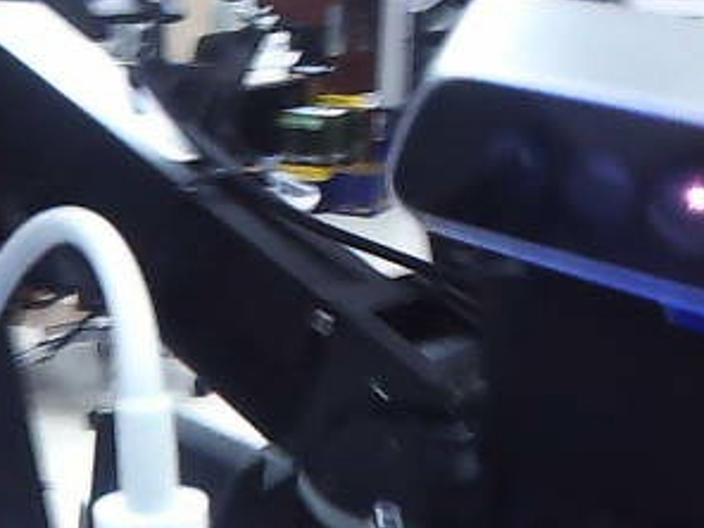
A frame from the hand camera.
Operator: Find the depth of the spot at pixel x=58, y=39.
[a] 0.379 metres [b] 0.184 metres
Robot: [a] 0.379 metres
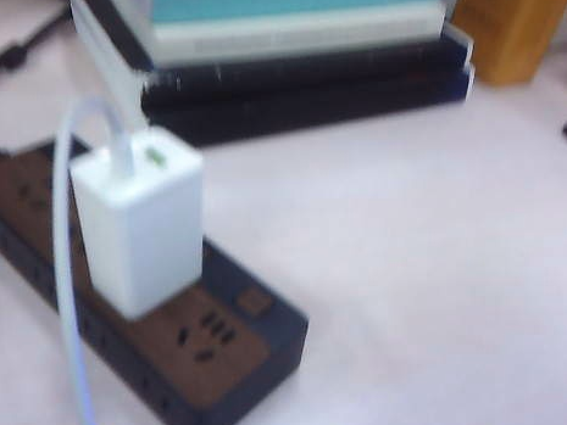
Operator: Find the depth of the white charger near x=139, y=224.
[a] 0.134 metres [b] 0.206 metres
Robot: [b] 0.206 metres
